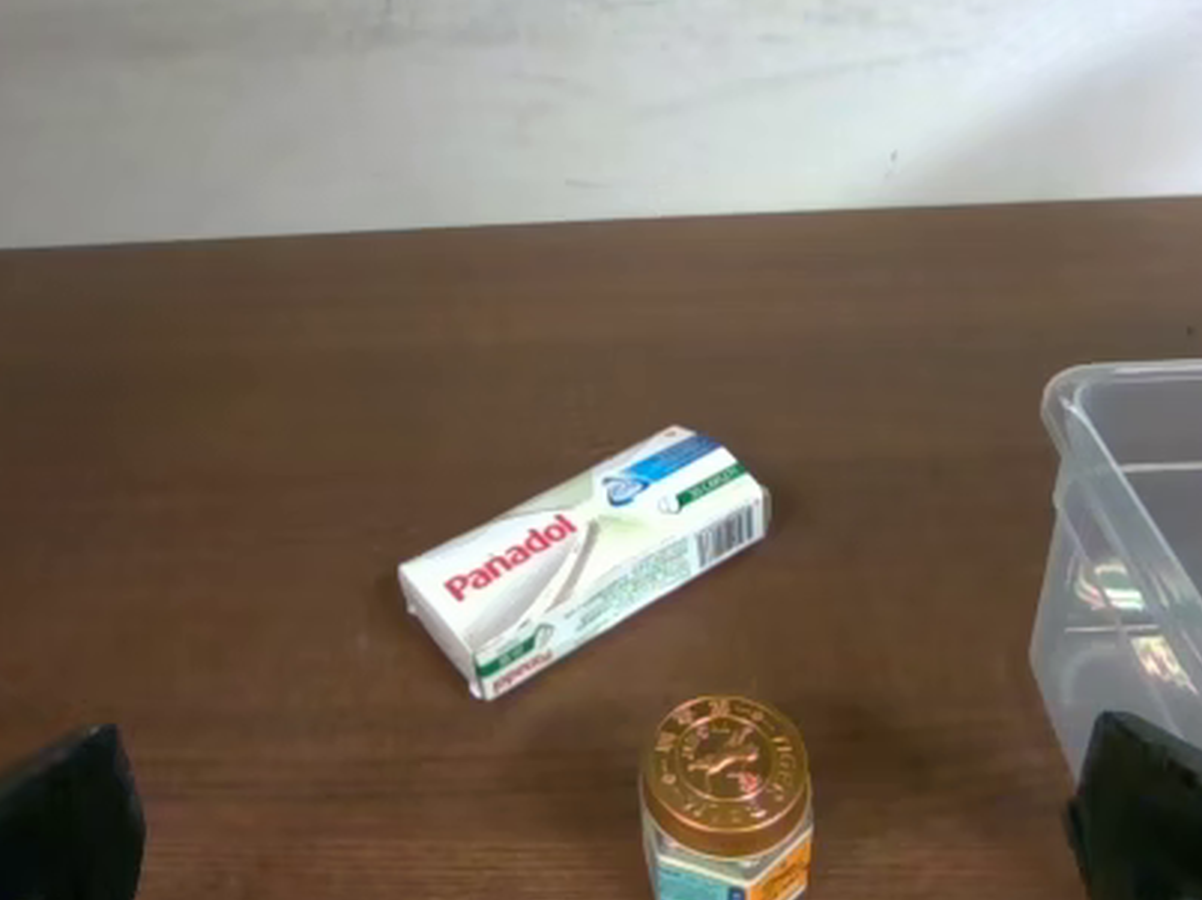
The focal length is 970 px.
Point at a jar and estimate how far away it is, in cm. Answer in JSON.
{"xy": [722, 766], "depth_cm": 22.4}
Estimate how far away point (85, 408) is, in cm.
47.1
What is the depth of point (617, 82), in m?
0.577
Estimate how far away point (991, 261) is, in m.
0.544
